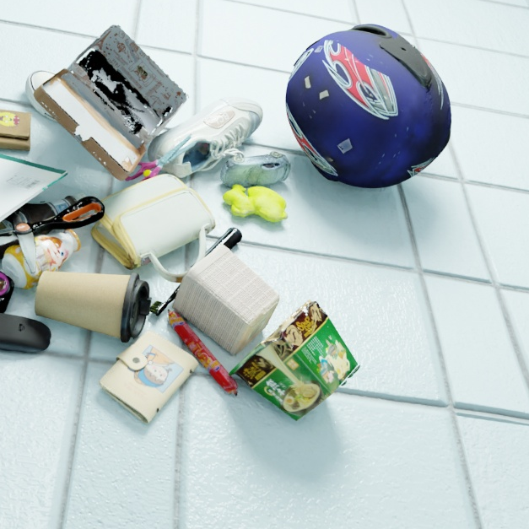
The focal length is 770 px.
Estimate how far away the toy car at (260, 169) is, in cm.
128.2
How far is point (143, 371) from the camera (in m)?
0.977
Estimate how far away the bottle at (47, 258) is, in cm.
106.7
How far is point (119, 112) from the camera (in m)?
1.128
